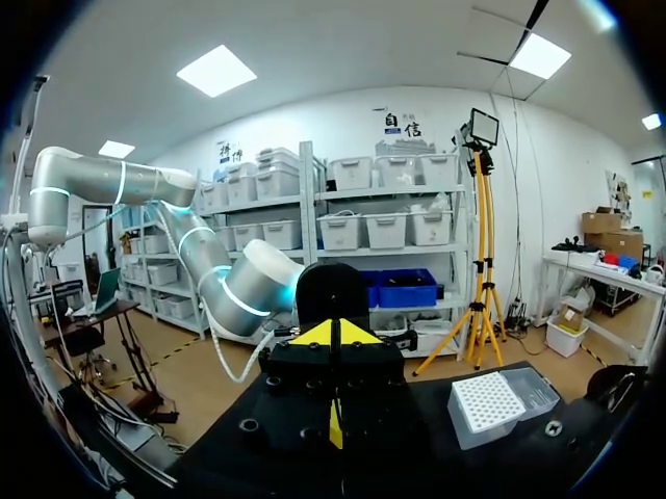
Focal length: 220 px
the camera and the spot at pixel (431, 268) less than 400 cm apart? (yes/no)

yes

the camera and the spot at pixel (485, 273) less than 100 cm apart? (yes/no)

no

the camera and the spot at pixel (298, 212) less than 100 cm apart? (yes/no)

no

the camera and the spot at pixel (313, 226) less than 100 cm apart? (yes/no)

no

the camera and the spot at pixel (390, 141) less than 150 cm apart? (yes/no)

no

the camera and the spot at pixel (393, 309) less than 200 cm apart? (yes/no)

yes

